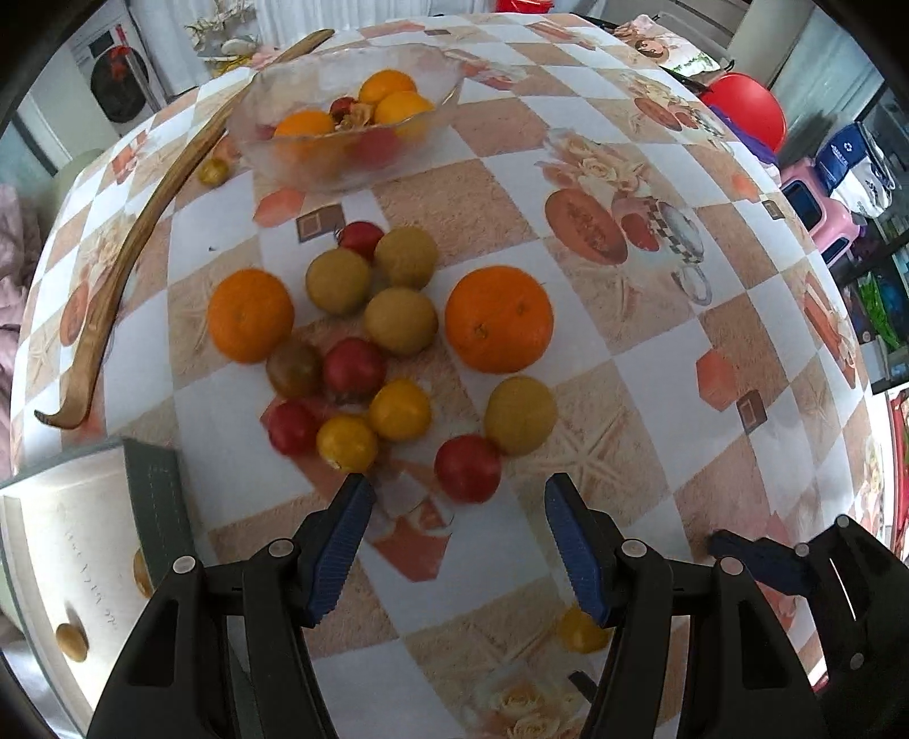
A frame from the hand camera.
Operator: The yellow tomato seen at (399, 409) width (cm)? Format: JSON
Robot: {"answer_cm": 2.1}
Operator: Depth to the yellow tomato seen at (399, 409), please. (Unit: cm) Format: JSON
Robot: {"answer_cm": 11.4}
